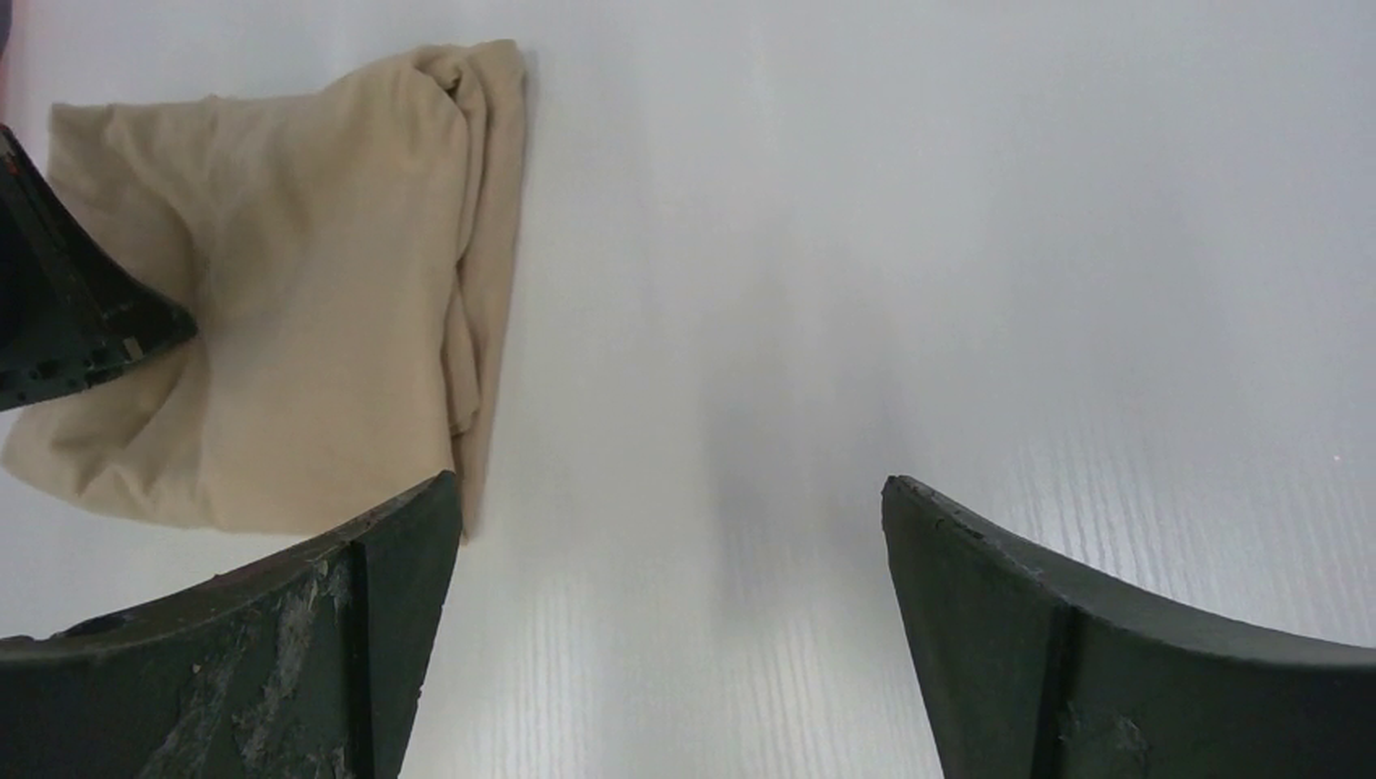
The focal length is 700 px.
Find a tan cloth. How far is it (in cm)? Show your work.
Location: (307, 211)
Endpoints: (241, 529), (282, 98)
Apparent span = sqrt((282 - 241)^2 + (529 - 98)^2) = 433 px
Actual span ≈ 21.1 cm
Distance = focal length * actual span / apparent span = 700 * 21.1 / 433 = 34.1 cm
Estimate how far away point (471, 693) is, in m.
0.283
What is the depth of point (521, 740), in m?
0.273
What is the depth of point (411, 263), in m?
0.302
